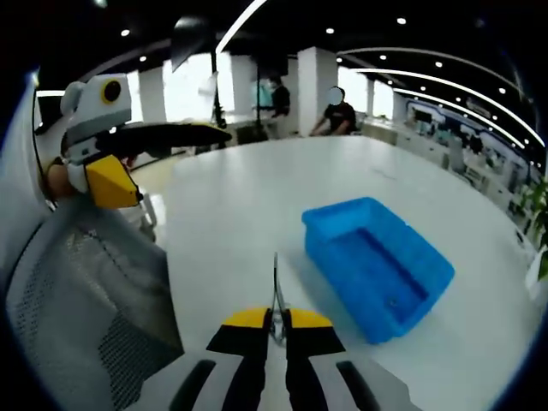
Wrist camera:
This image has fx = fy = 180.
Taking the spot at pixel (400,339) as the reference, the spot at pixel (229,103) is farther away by 328.3 centimeters.
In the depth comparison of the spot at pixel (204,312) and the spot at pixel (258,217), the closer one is the spot at pixel (204,312).
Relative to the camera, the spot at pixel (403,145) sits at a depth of 200.1 centimeters.
